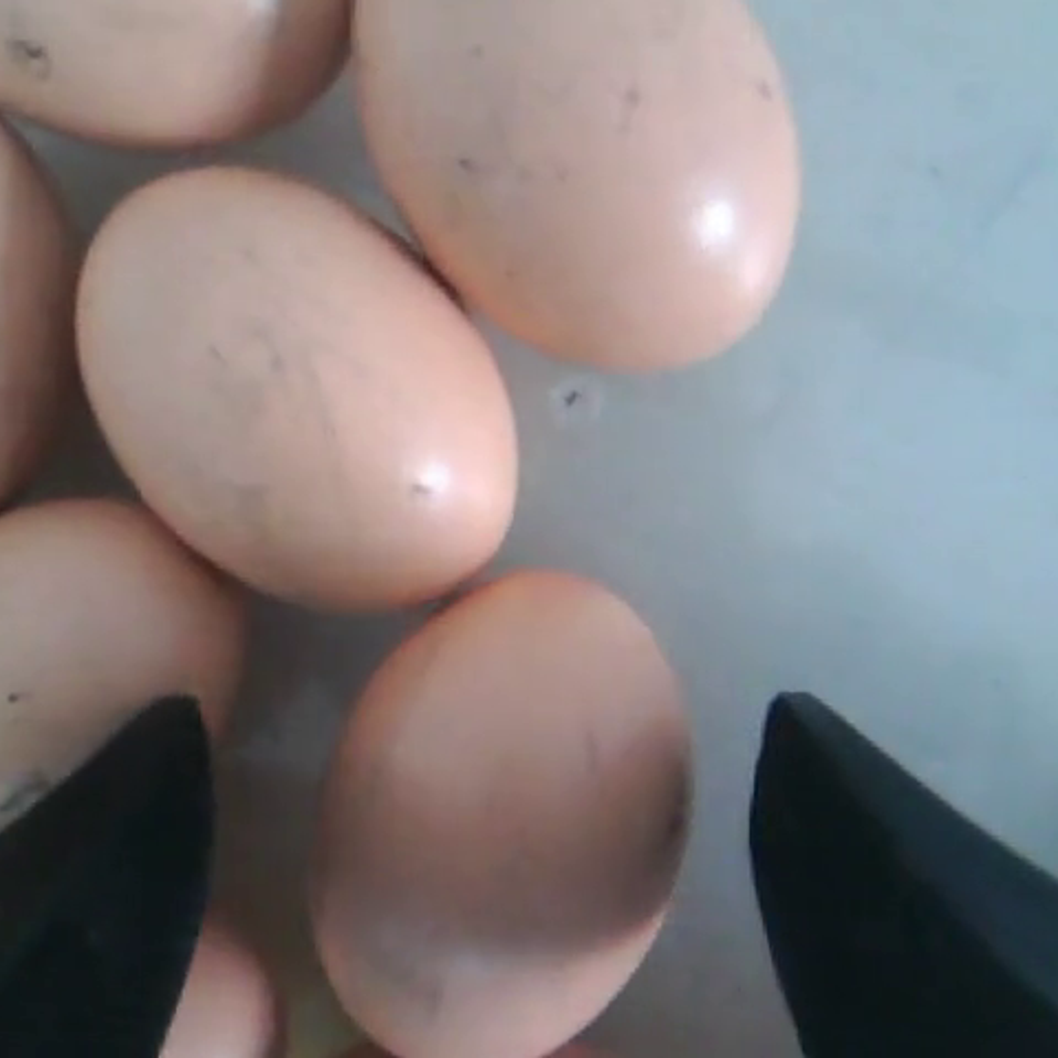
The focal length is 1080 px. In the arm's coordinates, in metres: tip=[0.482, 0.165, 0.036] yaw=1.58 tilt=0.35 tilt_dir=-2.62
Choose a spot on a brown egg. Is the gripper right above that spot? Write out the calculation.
Brown egg: at (503, 816)
Going straight down, the gripper lands at: (484, 772)
Gap right in the picture ~ 0.004 m
Gap up in the picture ~ 0.000 m
Picture right, in the arm's axes = (cos(yaw), sin(yaw)) = (cos(1.58), sin(1.58)) = (-0.009, 1.000)
Picture up, in the arm's axes = (-sin(yaw), cos(yaw)) = (-1.000, -0.009)
Move = gap right * picture right + gap up * picture up = 0.004 * (-0.009, 1.000) + 0.000 * (-1.000, -0.009) = (0.000, 0.004) m
New position = tip + move = (0.482, 0.165) + (0.000, 0.004) = (0.482, 0.169) m
Distance to move = sqrt(0.000**2 + 0.004**2) = 0.004 m
Lined up (within 0.02 m)? 0.004 < 0.02, so yes
